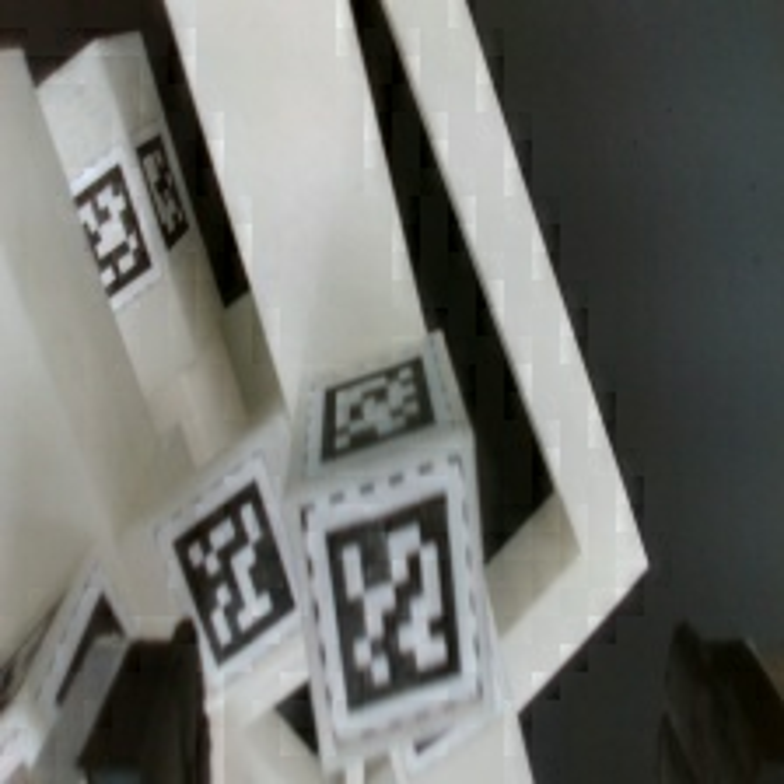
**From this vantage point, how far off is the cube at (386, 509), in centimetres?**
Close to 9.1 cm.

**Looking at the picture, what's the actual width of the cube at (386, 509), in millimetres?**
I'd put it at 31 mm.

